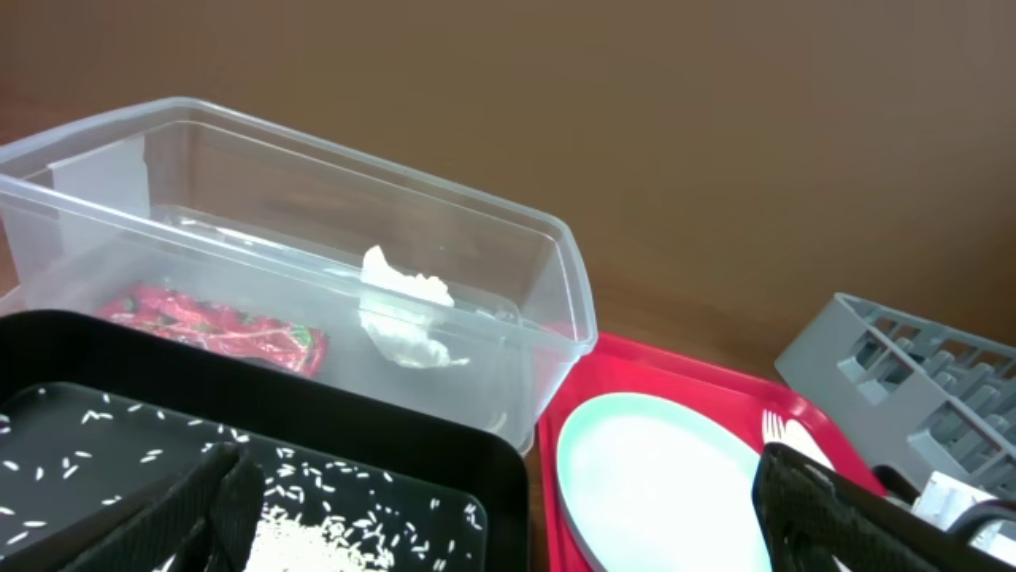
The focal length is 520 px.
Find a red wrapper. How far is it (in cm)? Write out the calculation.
Pixel: (207, 324)
Edge pixels: (116, 300), (322, 356)
Size in pixels = √((322 − 116)² + (356 − 300)²) = 213 px
True size ≈ 12.6 cm
Distance = focal length × true size ÷ size in pixels = 520 × 12.6 ÷ 213 = 30.8 cm
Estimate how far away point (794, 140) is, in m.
0.579
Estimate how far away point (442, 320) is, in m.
0.262
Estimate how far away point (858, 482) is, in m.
0.426
